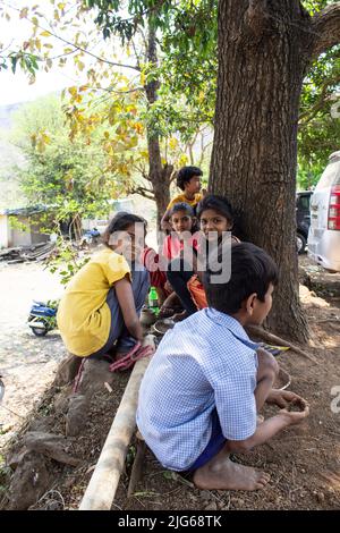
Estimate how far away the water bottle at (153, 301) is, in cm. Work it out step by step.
Opposite edges: (154, 287), (155, 315)
Real size ≈ 31.1 cm
Apparent size = √((155 − 154)² + (315 − 287)²) = 28 px
Focal length ≈ 410 px
Depth = focal length × real size ÷ apparent size = 410 × 31.1 ÷ 28 = 455.4 cm
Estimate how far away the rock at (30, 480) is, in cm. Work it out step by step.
Opposite edges: (35, 452), (22, 510)
Real size ≈ 32.8 cm
Apparent size = √((35 − 22)² + (510 − 452)²) = 59 px
Depth = focal length × real size ÷ apparent size = 410 × 32.8 ÷ 59 = 227.9 cm
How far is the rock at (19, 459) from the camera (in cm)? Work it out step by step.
Opposite edges: (26, 448), (9, 468)
Real size ≈ 15.4 cm
Apparent size = √((26 − 9)² + (468 − 448)²) = 26 px
Depth = focal length × real size ÷ apparent size = 410 × 15.4 ÷ 26 = 242.8 cm
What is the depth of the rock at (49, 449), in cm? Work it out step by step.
Opposite edges: (24, 436), (80, 461)
Real size ≈ 35.6 cm
Apparent size = √((80 − 24)² + (461 − 436)²) = 61 px
Depth = focal length × real size ÷ apparent size = 410 × 35.6 ÷ 61 = 239.3 cm
